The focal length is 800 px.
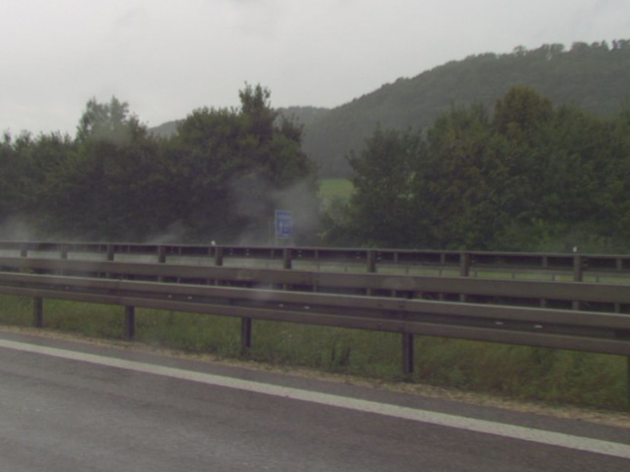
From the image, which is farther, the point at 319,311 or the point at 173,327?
the point at 173,327

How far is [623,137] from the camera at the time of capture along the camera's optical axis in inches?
2154

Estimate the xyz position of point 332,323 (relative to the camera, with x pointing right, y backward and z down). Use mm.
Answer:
(151, -7849, 818)

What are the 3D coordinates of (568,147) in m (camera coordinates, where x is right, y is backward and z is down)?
(16.09, -53.51, -5.59)

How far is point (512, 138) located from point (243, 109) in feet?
70.6

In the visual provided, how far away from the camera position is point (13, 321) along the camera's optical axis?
1167cm

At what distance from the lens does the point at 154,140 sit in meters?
58.8

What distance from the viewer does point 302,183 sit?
5694cm

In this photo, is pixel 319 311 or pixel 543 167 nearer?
pixel 319 311

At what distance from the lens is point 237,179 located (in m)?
54.8

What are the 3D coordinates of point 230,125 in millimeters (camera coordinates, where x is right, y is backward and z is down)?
(-6238, -57557, -7825)

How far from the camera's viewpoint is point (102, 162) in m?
60.1

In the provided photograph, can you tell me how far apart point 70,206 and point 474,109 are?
31676 mm

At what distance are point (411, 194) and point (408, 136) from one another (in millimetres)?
3916

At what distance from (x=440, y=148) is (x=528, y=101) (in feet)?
23.3

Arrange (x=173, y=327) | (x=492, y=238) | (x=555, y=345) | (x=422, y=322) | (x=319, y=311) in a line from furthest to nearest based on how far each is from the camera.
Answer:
(x=492, y=238) > (x=173, y=327) > (x=319, y=311) > (x=422, y=322) > (x=555, y=345)

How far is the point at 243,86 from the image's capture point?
65.0m

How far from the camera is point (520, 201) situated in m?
51.4

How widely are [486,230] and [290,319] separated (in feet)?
146

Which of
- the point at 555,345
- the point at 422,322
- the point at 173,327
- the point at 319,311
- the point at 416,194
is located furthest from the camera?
the point at 416,194

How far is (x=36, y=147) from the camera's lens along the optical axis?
6471 centimetres

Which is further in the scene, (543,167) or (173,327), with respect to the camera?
(543,167)

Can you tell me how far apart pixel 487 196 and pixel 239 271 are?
45162 millimetres
